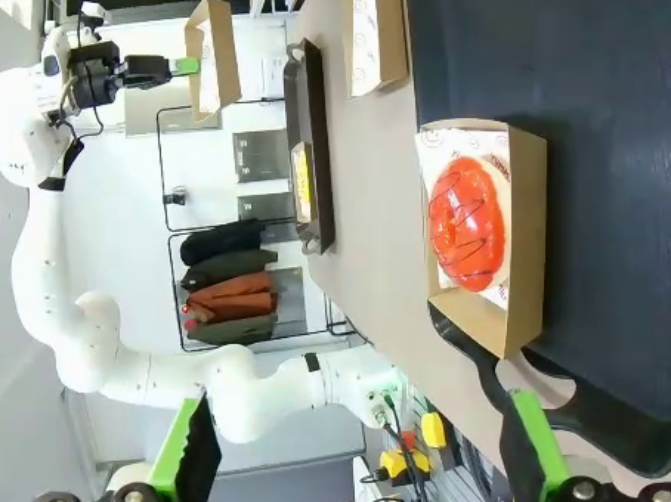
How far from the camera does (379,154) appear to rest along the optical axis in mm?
647

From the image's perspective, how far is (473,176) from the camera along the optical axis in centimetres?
34.1

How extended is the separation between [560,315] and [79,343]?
85.5cm

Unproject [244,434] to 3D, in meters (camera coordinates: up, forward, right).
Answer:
(-0.369, 1.025, -0.184)

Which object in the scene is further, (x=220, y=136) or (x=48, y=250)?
(x=220, y=136)

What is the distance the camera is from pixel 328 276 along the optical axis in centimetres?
102.3

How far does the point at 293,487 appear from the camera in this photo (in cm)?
471.9

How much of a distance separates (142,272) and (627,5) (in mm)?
4432

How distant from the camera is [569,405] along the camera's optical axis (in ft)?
0.923

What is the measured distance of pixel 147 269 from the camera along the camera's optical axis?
4.283 meters

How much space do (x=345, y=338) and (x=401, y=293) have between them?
13.606 ft

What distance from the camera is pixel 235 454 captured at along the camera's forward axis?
460.7 centimetres

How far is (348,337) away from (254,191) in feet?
4.960

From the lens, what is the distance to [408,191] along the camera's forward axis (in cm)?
56.5

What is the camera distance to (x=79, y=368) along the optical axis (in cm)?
91.2

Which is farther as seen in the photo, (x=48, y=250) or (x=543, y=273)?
(x=48, y=250)

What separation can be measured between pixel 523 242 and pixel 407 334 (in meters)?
0.327

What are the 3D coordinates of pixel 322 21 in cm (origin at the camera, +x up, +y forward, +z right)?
(38.7, 84.9, -2.2)

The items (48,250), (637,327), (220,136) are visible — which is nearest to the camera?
(637,327)

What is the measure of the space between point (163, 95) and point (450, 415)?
423.2 cm

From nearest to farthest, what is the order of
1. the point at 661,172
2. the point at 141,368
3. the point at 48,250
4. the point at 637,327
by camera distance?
1. the point at 661,172
2. the point at 637,327
3. the point at 48,250
4. the point at 141,368

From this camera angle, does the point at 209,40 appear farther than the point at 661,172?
Yes

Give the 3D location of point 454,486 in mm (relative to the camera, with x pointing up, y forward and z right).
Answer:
(-414, 865, 208)
